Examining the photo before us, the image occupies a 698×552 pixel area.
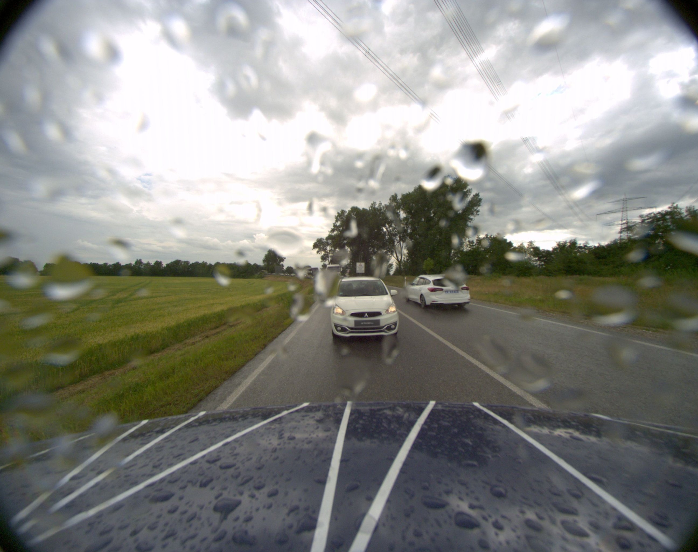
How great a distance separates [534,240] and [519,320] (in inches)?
2162

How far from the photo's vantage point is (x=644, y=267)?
31587 mm

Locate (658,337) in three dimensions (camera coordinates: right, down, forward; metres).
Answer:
(7.32, 1.38, 5.83)

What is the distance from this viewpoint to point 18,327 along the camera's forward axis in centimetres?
1040

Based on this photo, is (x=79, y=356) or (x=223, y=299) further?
(x=223, y=299)

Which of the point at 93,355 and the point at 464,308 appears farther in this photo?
the point at 464,308

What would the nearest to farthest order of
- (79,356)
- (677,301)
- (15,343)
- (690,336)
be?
(79,356) < (690,336) < (15,343) < (677,301)

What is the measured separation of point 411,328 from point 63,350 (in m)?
9.65

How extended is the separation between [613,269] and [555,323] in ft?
142

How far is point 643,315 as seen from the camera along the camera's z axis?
27.1 ft

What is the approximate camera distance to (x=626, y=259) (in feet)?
116

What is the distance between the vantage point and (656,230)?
3131 centimetres

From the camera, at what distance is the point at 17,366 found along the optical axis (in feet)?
17.8

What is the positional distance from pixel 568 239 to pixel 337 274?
46.4 metres

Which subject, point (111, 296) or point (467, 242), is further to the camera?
point (467, 242)

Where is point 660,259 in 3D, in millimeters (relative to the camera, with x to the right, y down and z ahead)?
(38000, -2337, 30038)

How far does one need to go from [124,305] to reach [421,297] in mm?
22183

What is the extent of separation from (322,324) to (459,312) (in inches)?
183

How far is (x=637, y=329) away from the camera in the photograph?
7.05 meters

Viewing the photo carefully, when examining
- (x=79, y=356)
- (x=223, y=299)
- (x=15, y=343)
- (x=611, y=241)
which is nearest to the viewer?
(x=79, y=356)

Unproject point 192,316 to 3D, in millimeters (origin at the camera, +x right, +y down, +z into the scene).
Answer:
(-8146, 1919, 12635)

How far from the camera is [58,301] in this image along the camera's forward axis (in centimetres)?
2182

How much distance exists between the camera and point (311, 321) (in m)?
9.15
